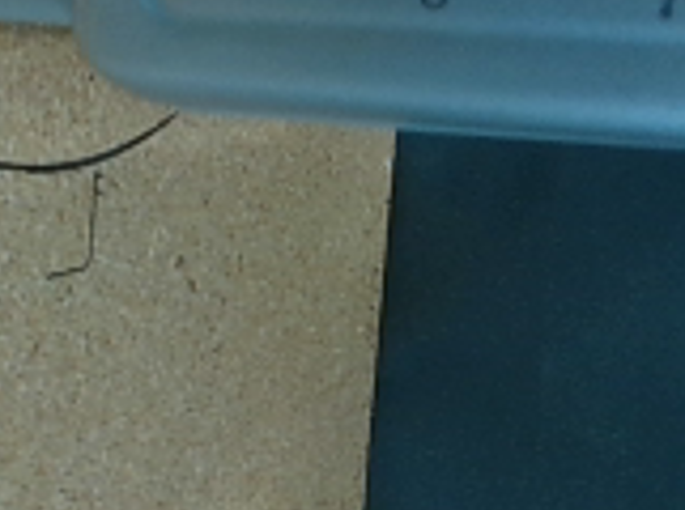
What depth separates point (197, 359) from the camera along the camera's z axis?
0.361 metres

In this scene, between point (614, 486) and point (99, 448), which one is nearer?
point (99, 448)

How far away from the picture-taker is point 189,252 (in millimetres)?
349

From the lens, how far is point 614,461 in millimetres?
489

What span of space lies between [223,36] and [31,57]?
0.448 ft

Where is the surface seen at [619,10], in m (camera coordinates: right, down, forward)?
(0.028, -0.025, 0.132)

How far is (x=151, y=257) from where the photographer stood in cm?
32.8

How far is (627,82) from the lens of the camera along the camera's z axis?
13.3cm

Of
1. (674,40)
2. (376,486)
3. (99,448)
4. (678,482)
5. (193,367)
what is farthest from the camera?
(376,486)

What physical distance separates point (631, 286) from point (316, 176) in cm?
13.0

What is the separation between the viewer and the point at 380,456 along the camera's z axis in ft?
1.728

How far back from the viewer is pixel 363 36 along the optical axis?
0.138 m

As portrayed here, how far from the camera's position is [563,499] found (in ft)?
1.633

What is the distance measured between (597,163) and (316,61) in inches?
14.09

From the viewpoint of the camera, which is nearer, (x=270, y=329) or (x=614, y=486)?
(x=270, y=329)

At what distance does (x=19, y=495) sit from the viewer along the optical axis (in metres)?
0.284

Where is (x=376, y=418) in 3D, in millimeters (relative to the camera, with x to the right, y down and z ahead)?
(14, 66, 525)

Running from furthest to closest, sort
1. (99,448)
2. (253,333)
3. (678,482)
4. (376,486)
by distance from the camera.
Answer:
(376,486) > (678,482) > (253,333) > (99,448)

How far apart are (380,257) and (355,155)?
5.6cm

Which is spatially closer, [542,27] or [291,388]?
[542,27]

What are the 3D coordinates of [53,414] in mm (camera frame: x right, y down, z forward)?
(-65, 36, 293)

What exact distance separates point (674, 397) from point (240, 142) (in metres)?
0.203

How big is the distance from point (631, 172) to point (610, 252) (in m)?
0.031
